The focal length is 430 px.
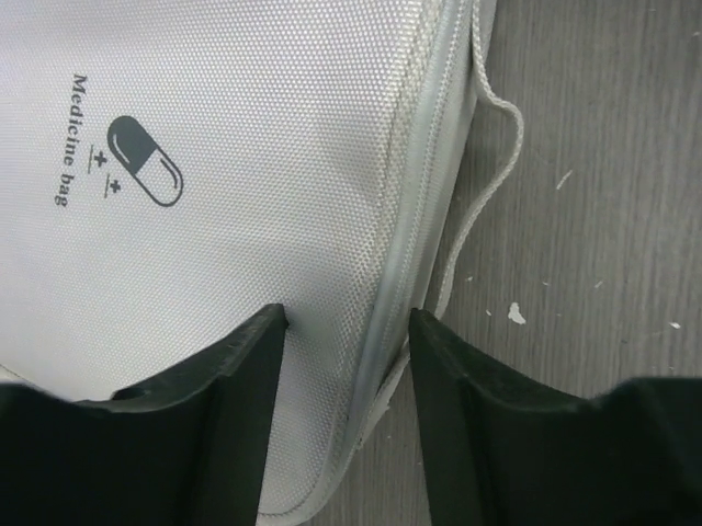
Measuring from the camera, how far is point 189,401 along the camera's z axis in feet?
0.22

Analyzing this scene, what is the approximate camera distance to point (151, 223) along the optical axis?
156 mm

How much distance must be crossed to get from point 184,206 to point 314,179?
0.169ft

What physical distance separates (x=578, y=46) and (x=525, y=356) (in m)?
0.14

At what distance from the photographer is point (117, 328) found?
168 millimetres

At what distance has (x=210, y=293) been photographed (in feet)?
0.49

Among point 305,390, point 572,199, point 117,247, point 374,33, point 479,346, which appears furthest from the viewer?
point 479,346

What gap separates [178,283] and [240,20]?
0.09 m

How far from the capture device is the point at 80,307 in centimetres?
17.4

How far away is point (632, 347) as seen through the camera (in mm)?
186

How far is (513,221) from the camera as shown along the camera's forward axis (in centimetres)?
19.9

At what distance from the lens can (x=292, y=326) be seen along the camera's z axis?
0.456ft

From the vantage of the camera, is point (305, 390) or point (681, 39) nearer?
point (305, 390)

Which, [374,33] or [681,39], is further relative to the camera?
[681,39]

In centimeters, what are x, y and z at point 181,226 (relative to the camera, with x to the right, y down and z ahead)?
(-6.0, -1.4, 15.1)

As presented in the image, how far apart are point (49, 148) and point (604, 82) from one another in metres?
0.23

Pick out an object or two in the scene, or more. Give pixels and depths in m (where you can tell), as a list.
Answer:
- white cord (483,197)
- dark pill logo (145,161): 0.160 m

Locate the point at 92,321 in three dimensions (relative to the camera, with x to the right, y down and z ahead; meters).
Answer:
(-0.105, 0.023, 0.172)
